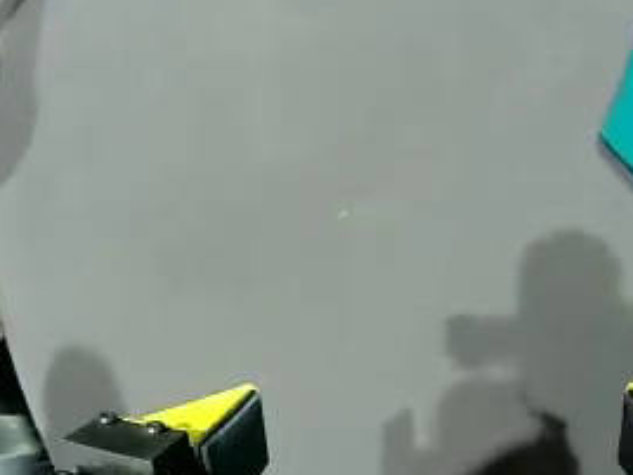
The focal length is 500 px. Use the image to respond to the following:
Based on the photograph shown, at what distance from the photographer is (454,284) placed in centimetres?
35.5

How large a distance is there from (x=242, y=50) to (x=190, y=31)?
0.283 feet

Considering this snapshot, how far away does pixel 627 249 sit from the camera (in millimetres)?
313

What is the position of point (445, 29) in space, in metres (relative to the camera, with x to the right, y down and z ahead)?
(0.108, -0.185, 0.407)

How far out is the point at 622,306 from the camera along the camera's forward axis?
12.05 inches

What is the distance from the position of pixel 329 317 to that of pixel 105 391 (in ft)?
0.81

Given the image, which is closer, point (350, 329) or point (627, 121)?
point (627, 121)

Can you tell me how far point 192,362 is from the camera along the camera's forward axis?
417 millimetres

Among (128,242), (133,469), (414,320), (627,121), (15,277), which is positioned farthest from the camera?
(15,277)

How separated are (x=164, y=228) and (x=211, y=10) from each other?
0.806 feet

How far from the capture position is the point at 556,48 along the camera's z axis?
366 mm

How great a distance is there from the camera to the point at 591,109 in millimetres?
344

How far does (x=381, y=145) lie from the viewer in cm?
40.1

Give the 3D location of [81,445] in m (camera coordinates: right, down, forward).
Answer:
(-0.045, 0.037, 0.079)

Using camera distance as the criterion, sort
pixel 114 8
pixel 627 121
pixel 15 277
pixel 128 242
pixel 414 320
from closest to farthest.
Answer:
pixel 627 121
pixel 414 320
pixel 128 242
pixel 15 277
pixel 114 8

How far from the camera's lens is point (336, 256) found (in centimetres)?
39.2

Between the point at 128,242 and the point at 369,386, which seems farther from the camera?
the point at 128,242

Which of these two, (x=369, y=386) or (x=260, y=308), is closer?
(x=369, y=386)

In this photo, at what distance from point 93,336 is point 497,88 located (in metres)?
0.44

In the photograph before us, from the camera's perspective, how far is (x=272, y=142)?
0.44m

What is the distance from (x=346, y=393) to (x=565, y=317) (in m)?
0.17

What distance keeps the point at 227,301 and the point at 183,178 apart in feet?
0.42

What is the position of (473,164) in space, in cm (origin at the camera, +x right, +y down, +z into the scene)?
(12.0, -5.7, 37.0)
